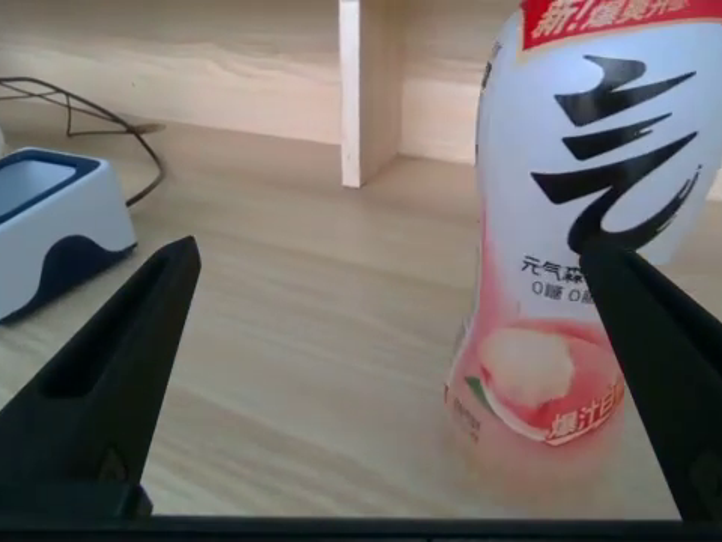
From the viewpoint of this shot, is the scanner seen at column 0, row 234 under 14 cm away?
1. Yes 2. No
2. No
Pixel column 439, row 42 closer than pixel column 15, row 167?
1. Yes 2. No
2. No
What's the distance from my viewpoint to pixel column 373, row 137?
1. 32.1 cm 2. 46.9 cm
2. 46.9 cm
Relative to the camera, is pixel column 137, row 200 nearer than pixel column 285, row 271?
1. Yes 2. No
2. No
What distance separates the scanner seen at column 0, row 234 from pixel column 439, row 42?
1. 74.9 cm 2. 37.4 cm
2. 37.4 cm
